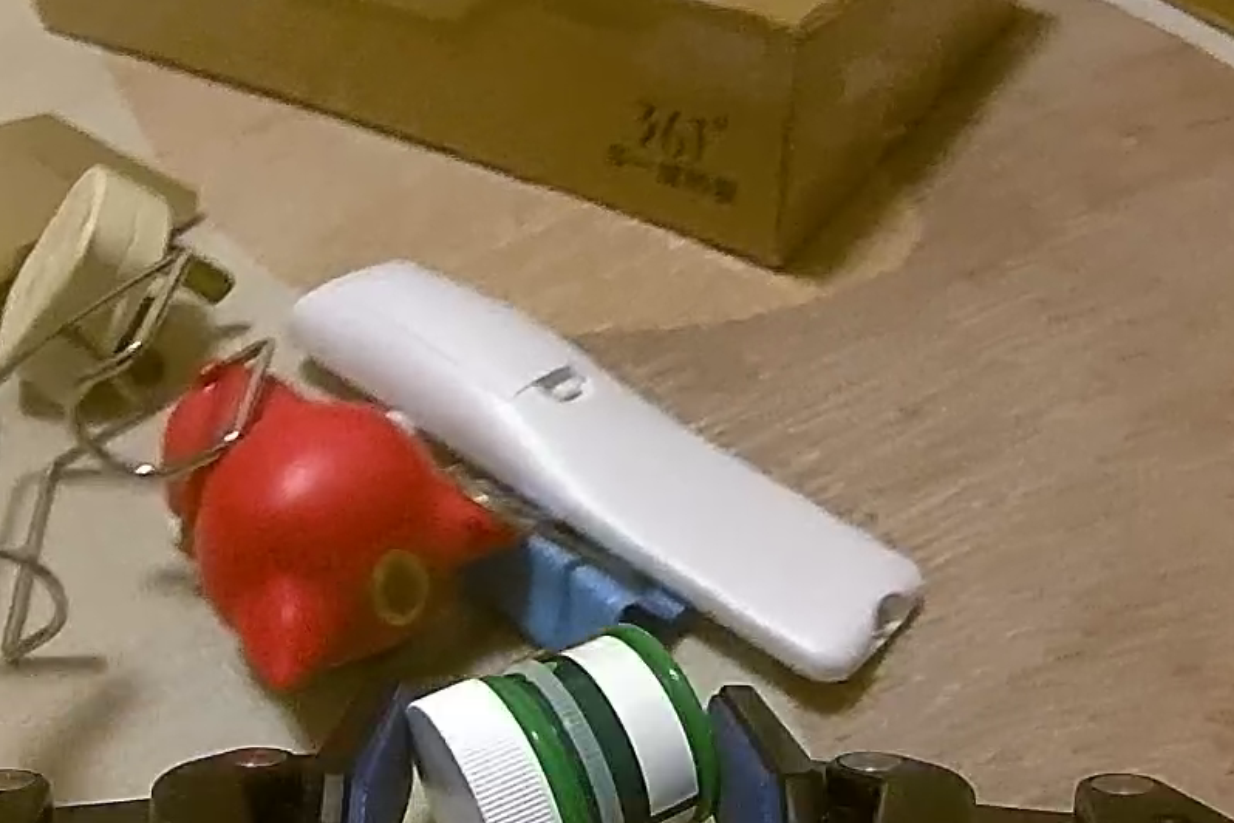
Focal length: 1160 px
Which of the white remote or the red toy leaves more empty space between itself and the bottom of the image?
the white remote

In top-left-origin pixel coordinates, is the y of the red toy minus the y of the white remote positive or negative?
positive

Would it be wrong to say the red toy is in the left half of the picture?
no

